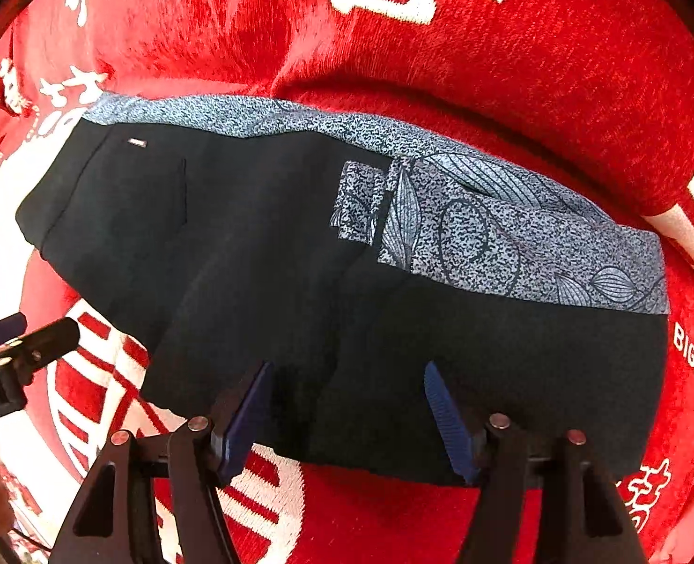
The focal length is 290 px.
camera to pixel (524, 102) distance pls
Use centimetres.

14.9 centimetres

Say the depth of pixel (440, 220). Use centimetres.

15.6 centimetres

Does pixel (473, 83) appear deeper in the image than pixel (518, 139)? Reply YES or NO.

NO

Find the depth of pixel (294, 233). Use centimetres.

15.8 centimetres

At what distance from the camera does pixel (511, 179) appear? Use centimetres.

15.7 centimetres

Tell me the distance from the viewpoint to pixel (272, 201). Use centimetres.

16.3 centimetres

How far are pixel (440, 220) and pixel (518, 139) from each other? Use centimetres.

11.8 centimetres

